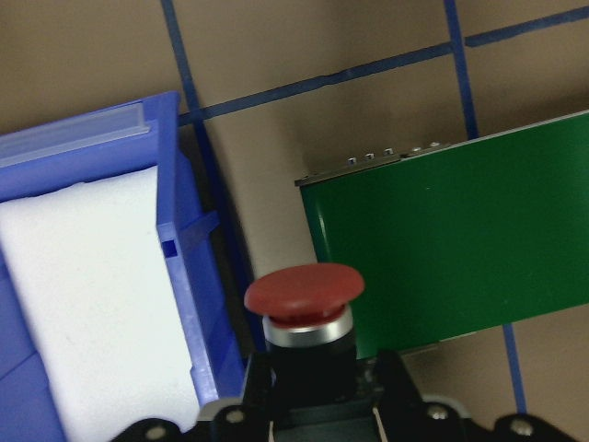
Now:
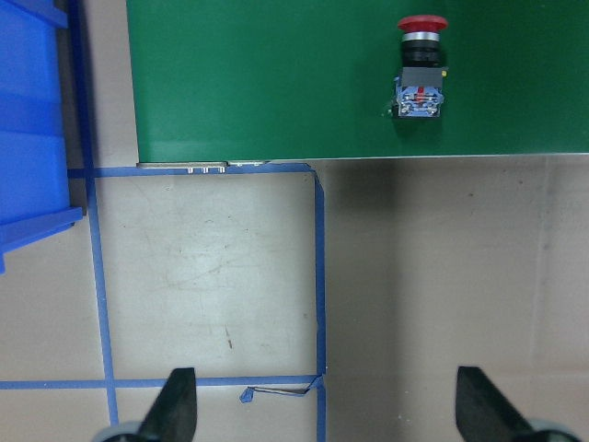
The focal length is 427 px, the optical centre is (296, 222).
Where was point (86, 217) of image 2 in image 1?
hidden
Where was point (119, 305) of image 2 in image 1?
out of view
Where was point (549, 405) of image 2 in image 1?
out of view
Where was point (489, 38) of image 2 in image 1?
out of view
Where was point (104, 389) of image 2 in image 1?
out of view
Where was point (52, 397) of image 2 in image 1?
out of view
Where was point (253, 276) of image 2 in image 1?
hidden
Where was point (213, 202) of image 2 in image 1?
hidden
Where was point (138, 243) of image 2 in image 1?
hidden
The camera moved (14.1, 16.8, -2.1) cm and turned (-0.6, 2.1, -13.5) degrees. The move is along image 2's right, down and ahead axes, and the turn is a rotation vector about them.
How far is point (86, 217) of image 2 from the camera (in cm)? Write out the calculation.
In image 1: hidden, so can't triangulate
Depth ~ 45.4 cm
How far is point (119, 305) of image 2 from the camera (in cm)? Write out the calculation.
In image 1: out of view, so can't triangulate
Depth ~ 47.2 cm
